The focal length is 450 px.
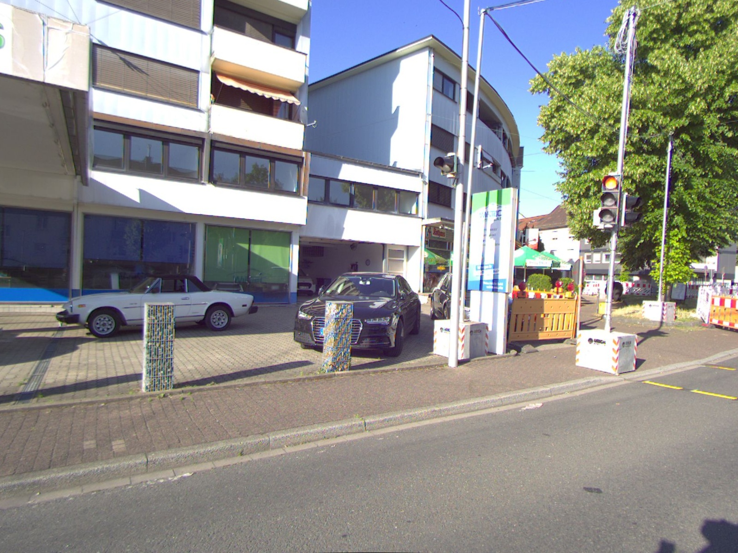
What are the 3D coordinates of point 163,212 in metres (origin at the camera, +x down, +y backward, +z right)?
(-2.12, -15.71, -7.07)

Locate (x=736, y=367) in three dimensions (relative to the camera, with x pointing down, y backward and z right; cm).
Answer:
(158, -817, 667)

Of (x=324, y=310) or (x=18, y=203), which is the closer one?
(x=324, y=310)

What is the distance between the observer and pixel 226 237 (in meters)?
17.0

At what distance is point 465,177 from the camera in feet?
26.9

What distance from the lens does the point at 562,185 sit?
1700 cm

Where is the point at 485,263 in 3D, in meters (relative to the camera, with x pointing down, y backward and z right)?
(-0.25, -8.81, 2.26)

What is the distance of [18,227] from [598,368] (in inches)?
626

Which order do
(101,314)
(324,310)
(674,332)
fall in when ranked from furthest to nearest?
(674,332) > (101,314) > (324,310)

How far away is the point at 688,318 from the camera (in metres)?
15.1

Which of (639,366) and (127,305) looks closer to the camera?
(639,366)

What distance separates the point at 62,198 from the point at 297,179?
7.66 meters

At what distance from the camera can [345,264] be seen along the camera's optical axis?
2505 cm

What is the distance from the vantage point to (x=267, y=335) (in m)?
9.66

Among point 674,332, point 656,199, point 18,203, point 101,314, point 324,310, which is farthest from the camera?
point 656,199

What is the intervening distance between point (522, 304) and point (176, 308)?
7597mm

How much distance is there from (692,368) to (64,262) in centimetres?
1683

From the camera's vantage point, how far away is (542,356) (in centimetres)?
837

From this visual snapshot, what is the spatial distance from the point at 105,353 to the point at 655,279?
52.2 ft

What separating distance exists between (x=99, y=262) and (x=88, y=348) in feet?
26.5

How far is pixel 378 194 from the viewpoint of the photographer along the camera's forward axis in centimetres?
2335

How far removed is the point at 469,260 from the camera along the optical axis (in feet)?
30.0

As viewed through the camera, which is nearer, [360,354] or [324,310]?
[324,310]
